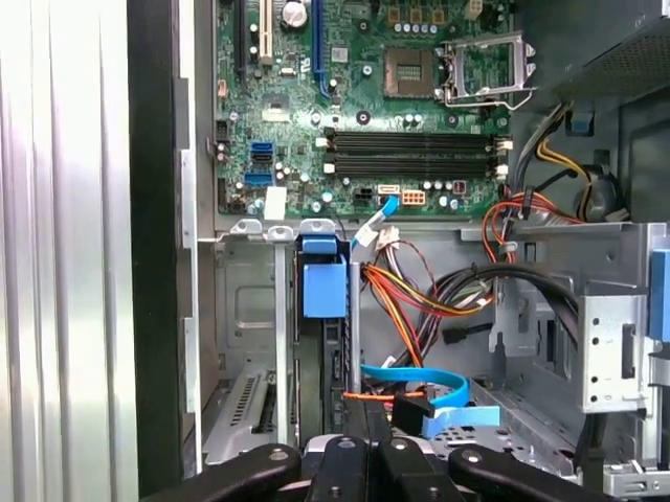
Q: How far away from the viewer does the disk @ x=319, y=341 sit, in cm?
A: Approx. 20.9 cm.
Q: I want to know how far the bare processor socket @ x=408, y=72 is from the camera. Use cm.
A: Approx. 34.3 cm.
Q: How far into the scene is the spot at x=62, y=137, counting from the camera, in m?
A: Approx. 0.341 m.
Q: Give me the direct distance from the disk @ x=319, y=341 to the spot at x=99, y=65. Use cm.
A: Approx. 30.6 cm.
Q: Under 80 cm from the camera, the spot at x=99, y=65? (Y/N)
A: Y.
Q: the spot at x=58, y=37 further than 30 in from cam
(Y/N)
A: N.
